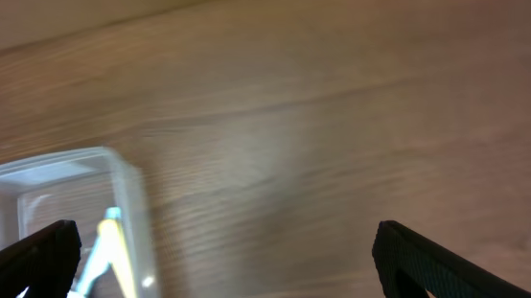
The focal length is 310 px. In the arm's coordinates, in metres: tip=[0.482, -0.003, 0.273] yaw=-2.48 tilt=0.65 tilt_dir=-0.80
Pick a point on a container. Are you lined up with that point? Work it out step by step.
Container: pixel (1, 202)
Where the gripper would land if it went straight down: (241, 203)
Offset right in the picture ≈ -0.302 m
Offset up in the picture ≈ -0.003 m
Picture right, in the arm's axes = (cos(yaw), sin(yaw)) = (cos(-2.48), sin(-2.48)) = (-0.789, -0.614)
Picture up, in the arm's axes = (-sin(yaw), cos(yaw)) = (0.614, -0.789)
Move = offset right × picture right + offset up × picture up = -0.302 × (-0.789, -0.614) + (-0.003) × (0.614, -0.789) = (0.236, 0.188) m
Target = tip + move = (0.482, -0.003) + (0.236, 0.188) = (0.718, 0.185) m
Length of the move = √(0.236² + 0.188²) = 0.302 m
Lined up (within 0.02 m)? 0.302 ≥ 0.02, so no
